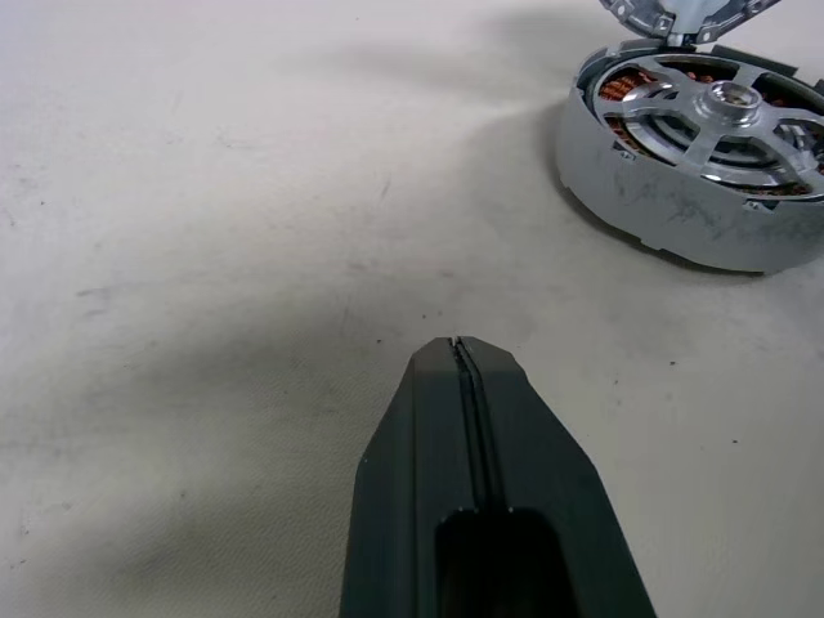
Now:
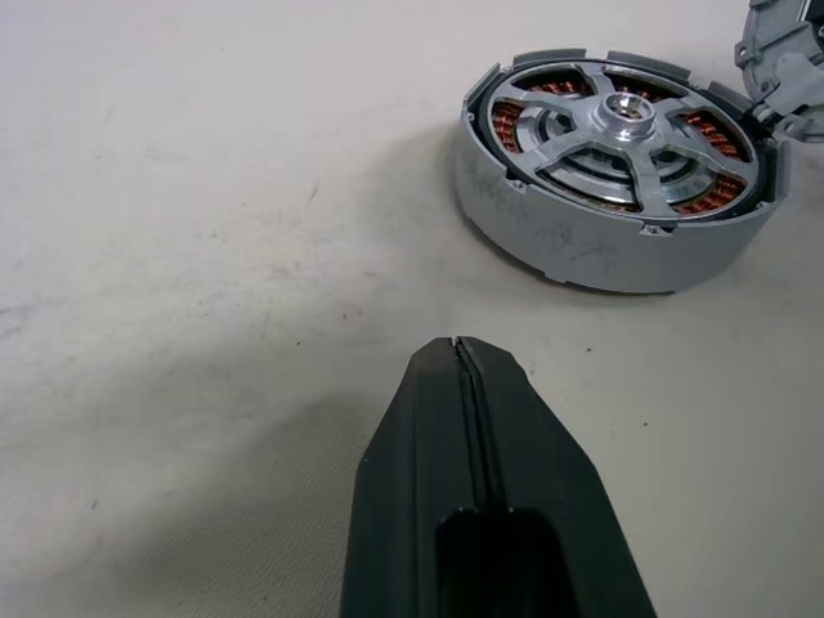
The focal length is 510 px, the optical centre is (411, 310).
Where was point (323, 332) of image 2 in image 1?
[404, 331]
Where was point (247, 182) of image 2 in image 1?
[320, 173]
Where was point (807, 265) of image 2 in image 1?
out of view
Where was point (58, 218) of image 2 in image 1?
[134, 201]
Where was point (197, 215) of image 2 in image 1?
[271, 205]
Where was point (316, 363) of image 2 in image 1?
[397, 362]
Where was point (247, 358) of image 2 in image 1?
[328, 353]
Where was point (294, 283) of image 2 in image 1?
[371, 279]
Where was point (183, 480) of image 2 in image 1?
[269, 474]
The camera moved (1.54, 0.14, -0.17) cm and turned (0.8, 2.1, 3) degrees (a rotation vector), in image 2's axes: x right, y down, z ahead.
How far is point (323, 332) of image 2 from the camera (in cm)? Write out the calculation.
Match in image 1: (404, 331)
Lens distortion: small
Corrected for the turn = (404, 331) rotated by (-0.8, -2.1, -3) degrees = (387, 339)
Disparity in x = 387 - 323 = 64 px
Pixels from centre = 387 - 411 = -24 px
Depth = (focal length * move right - pixels from centre * move ahead) / disparity = (510 * 1.54 - (-24) * (-0.17)) / 64 = (785.4 - 4.08) / 64 = 781.32 / 64 = 12.2 cm
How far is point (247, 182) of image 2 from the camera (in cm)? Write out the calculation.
Match in image 1: (320, 173)
Lens distortion: small
Corrected for the turn = (320, 173) rotated by (-0.8, -2.1, -3) degrees = (294, 185)
Disparity in x = 294 - 247 = 47 px
Pixels from centre = 294 - 411 = -117 px
Depth = (focal length * move right - pixels from centre * move ahead) / disparity = (510 * 1.54 - (-117) * (-0.17)) / 47 = (785.4 - 19.89) / 47 = 765.51 / 47 = 16.3 cm
